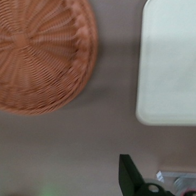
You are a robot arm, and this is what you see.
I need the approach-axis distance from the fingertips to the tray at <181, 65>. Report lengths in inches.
10.0
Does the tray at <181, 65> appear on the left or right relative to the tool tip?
right
